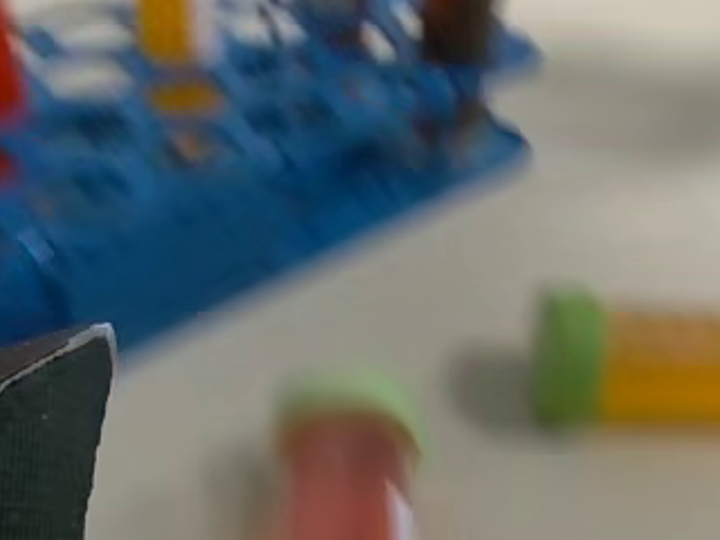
Figure out whether pixel (382, 52) or pixel (250, 485) is nearer the camera. pixel (250, 485)
Give me the range from the camera to pixel (622, 346). Answer in centimetres. Round it. 22 cm
which of pixel (303, 516) and pixel (312, 68) does the camera see from farther away pixel (312, 68)
What distance is pixel (299, 97) from the camera at? Answer in centimetres. Round it. 28 cm
Tell me the distance from the camera to pixel (14, 126). Answer in centimetres. Round it. 26 cm
Length of the straight line joining pixel (303, 516) and pixel (382, 52)? Answer in centimetres. Round it. 18 cm
